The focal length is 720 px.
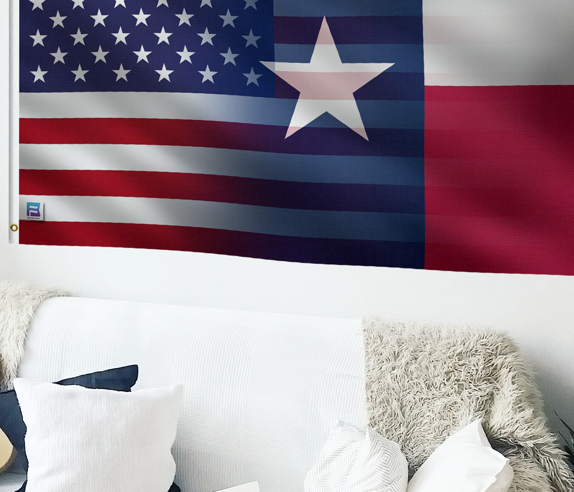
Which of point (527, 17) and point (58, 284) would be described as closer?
point (527, 17)

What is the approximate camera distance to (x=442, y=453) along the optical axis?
1.69 meters

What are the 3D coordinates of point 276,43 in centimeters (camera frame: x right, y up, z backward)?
(-3, 61, -215)

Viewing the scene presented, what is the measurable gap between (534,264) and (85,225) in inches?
56.1

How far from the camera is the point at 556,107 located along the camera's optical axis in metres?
1.96

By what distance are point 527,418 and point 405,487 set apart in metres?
0.35

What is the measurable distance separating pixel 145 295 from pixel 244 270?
0.36m

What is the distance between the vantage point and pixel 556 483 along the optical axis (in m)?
1.68

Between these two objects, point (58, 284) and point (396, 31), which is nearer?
point (396, 31)

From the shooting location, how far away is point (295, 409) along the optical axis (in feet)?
6.41

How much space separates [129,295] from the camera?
2397mm

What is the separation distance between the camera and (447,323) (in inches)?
80.6

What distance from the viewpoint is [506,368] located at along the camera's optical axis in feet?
6.01

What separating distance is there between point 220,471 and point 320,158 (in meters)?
0.94

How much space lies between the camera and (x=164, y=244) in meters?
2.34

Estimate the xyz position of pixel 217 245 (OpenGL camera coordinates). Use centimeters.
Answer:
(-22, 0, -229)

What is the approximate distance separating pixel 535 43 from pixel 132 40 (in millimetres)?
1221

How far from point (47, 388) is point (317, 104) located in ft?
3.56

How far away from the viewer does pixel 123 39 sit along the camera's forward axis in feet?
7.46

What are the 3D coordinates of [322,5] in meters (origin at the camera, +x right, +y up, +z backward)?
(0.10, 0.71, -2.10)

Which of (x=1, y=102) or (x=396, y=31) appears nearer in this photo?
(x=396, y=31)
